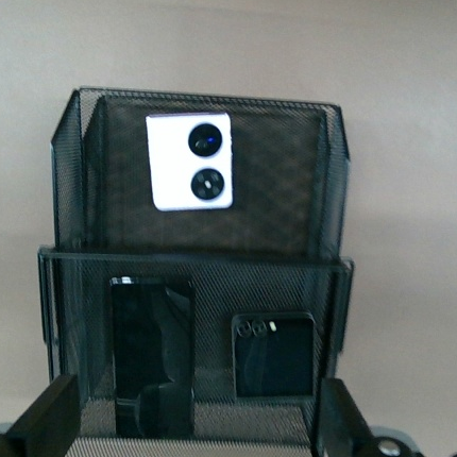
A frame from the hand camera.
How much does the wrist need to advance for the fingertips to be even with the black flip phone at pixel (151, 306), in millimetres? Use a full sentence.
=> Looking down the gripper's axis, the fingertips are behind the black flip phone at pixel (151, 306) by 191 millimetres.
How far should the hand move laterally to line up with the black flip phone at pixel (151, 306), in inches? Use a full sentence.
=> The horizontal offset in the image from the tool tip to the black flip phone at pixel (151, 306) is 2.2 inches left.
